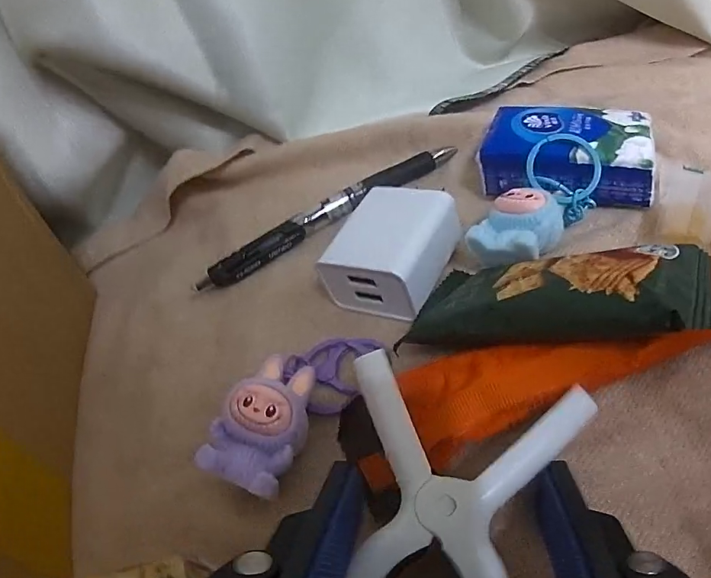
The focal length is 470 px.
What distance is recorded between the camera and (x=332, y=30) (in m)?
0.243

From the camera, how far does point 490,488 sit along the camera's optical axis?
90 mm

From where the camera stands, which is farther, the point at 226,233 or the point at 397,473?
the point at 226,233

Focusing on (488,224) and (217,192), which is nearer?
(488,224)

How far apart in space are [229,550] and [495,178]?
152 millimetres

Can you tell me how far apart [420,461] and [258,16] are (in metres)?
0.239

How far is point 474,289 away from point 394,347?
0.031 metres

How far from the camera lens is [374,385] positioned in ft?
0.366

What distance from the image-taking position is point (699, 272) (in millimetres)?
100

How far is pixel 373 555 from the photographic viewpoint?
9.1cm

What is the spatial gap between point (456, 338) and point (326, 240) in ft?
0.274

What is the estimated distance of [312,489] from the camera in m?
0.123

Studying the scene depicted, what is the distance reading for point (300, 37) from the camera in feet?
0.787

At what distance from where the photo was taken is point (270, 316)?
17.5 centimetres

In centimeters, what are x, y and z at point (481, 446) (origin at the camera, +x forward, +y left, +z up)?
(11.5, -3.3, -4.1)

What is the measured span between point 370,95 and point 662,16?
19.3 cm

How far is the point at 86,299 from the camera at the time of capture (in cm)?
24.6

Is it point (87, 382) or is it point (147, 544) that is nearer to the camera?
point (147, 544)

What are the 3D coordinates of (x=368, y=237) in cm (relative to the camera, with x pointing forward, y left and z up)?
(15.1, -0.4, 1.7)

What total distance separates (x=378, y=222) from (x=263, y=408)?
0.070 metres

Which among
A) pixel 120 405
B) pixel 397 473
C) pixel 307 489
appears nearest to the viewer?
pixel 397 473

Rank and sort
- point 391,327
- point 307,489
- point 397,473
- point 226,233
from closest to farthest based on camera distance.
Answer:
point 397,473 < point 307,489 < point 391,327 < point 226,233

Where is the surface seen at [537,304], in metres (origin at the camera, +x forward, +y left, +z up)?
(0.114, -0.047, -0.003)
